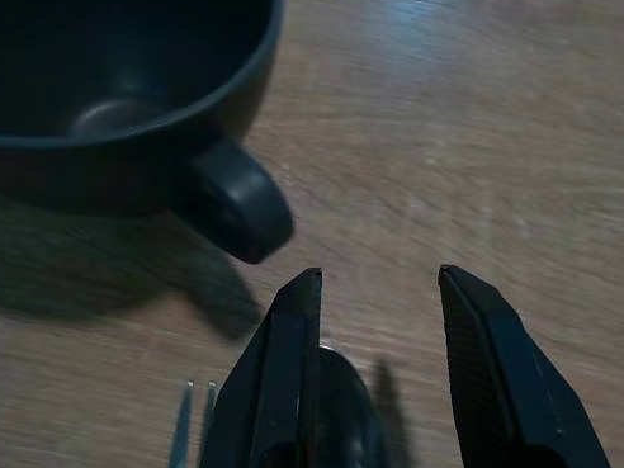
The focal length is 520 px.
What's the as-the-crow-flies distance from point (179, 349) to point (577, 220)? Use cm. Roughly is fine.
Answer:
roughly 15 centimeters
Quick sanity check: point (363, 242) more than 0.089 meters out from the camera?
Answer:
Yes
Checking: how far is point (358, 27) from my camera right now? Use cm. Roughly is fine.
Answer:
Roughly 23 centimeters.
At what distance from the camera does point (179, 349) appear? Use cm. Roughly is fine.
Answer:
Around 16 centimeters.
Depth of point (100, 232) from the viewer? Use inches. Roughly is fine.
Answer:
Approximately 7 inches.
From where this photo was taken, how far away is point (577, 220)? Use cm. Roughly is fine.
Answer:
I'd say 19 centimeters.
